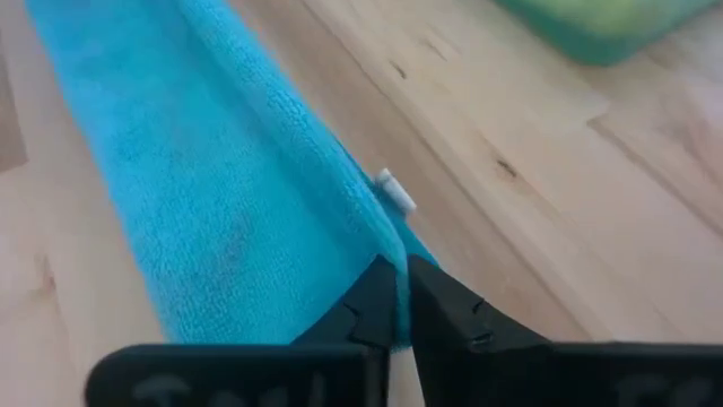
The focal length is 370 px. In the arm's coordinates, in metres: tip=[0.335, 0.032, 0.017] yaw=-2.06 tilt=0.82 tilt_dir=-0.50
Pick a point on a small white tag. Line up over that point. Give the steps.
Small white tag: at (395, 192)
Going straight down, the gripper lands at: (390, 296)
Error right in the image ≈ 0.004 m
Error up in the image ≈ 0.044 m
Image right, in the arm's axes = (cos(yaw), sin(yaw)) = (cos(-2.06), sin(-2.06)) = (-0.470, -0.883)
Image up, in the arm's axes = (-sin(yaw), cos(yaw)) = (0.883, -0.470)
Move = error right · image right + error up · image up = 0.004 · (-0.470, -0.883) + 0.044 · (0.883, -0.470) = (0.037, -0.024) m
Target = tip + move = (0.335, 0.032) + (0.037, -0.024) = (0.372, 0.008) m
Distance to move = √(0.037² + (-0.024)²) = 0.044 m
Already lined up (within 0.02 m)? 0.044 ≥ 0.02, so no
